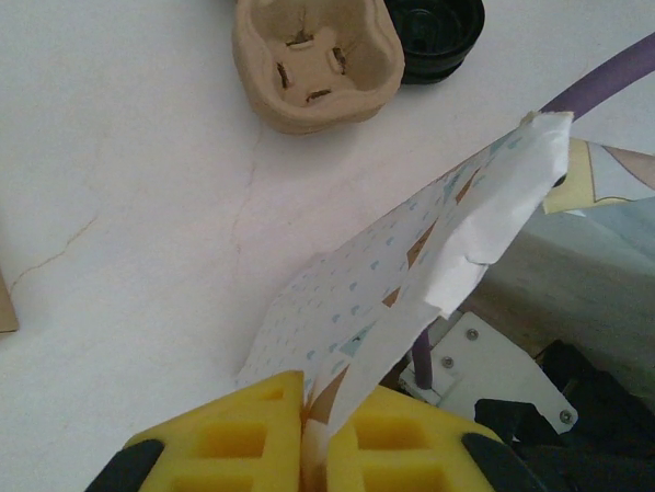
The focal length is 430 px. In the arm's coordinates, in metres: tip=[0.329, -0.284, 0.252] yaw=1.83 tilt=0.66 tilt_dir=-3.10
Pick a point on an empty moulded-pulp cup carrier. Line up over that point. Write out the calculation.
Empty moulded-pulp cup carrier: pixel (315, 46)
Spot straight below the gripper: (260, 339)
Gap right in the picture ≈ 0.039 m
Gap up in the picture ≈ 0.216 m
Picture right, in the arm's axes = (cos(yaw), sin(yaw)) = (cos(1.83), sin(1.83)) = (-0.256, 0.967)
Picture up, in the arm's axes = (-sin(yaw), cos(yaw)) = (-0.967, -0.256)
Move = gap right * picture right + gap up * picture up = 0.039 * (-0.256, 0.967) + 0.216 * (-0.967, -0.256) = (-0.219, -0.018) m
New position = tip + move = (0.329, -0.284) + (-0.219, -0.018) = (0.110, -0.302) m
Distance to move = sqrt((-0.219)^2 + (-0.018)^2) = 0.220 m
Lined up before the move (within 0.02 m)? 0.220 >= 0.02, so no
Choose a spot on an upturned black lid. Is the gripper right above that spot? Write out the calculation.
Upturned black lid: pixel (431, 20)
Spot straight below the gripper: (260, 339)
Gap right in the picture ≈ 0.135 m
Gap up in the picture ≈ 0.252 m
Picture right, in the arm's axes = (cos(yaw), sin(yaw)) = (cos(1.83), sin(1.83)) = (-0.256, 0.967)
Picture up, in the arm's axes = (-sin(yaw), cos(yaw)) = (-0.967, -0.256)
Move = gap right * picture right + gap up * picture up = 0.135 * (-0.256, 0.967) + 0.252 * (-0.967, -0.256) = (-0.278, 0.066) m
New position = tip + move = (0.329, -0.284) + (-0.278, 0.066) = (0.051, -0.218) m
Distance to move = sqrt((-0.278)^2 + 0.066^2) = 0.286 m
Lined up (within 0.02 m)? 0.286 >= 0.02, so no
